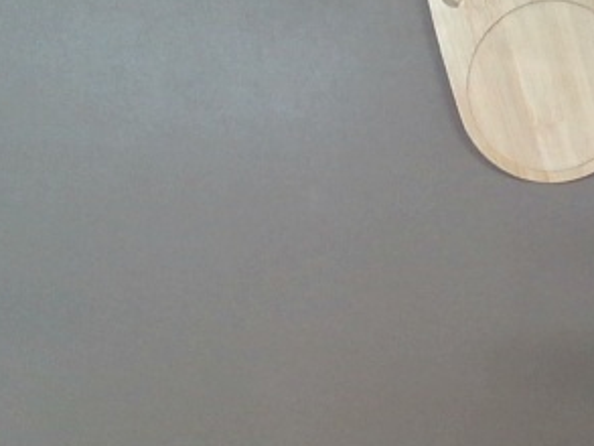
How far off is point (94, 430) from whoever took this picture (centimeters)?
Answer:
64.7 cm
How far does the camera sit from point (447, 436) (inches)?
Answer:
23.4 in
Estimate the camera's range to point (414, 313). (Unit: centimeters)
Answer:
58.9 cm
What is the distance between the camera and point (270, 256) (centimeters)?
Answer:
60.5 cm
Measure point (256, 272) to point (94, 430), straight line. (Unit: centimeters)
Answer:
18.5 cm
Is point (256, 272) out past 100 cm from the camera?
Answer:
Nope
